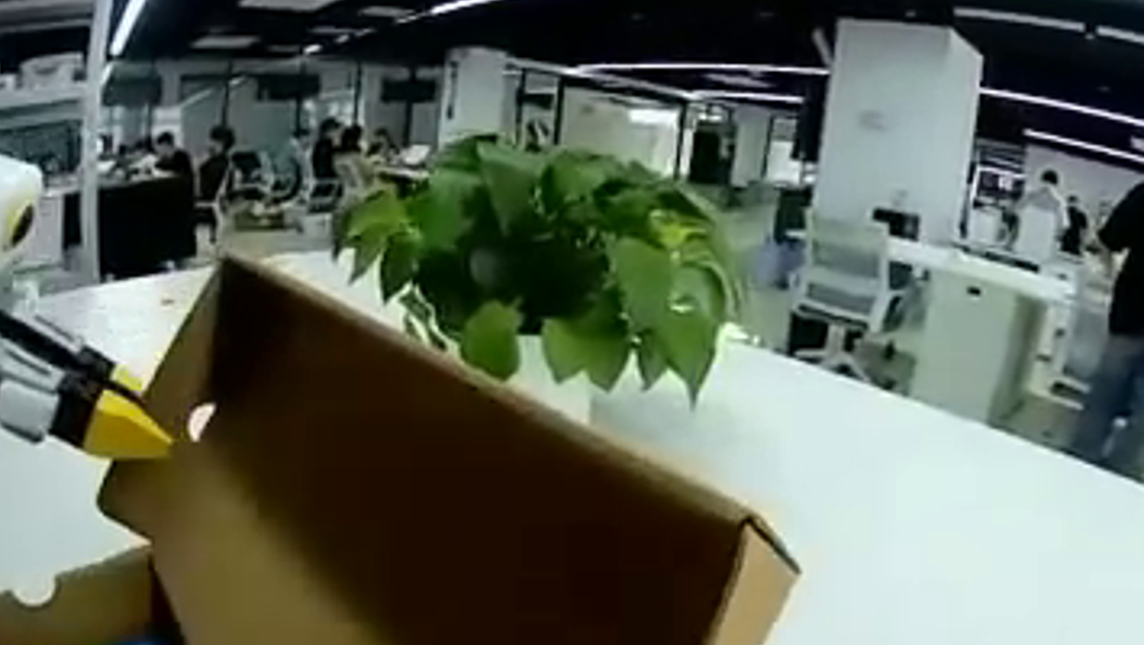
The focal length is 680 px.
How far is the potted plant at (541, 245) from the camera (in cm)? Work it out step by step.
Actual size ~ 15.2 cm
Edges: (528, 337), (556, 152)
Size in the image = sqrt((556 - 528)**2 + (337 - 152)**2) = 187 px
Distance from the camera = focal length * actual size / size in the image = 680 * 15.2 / 187 = 55.3 cm
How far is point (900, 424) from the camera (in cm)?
84.5
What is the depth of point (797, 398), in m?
0.888
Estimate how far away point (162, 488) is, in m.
0.280
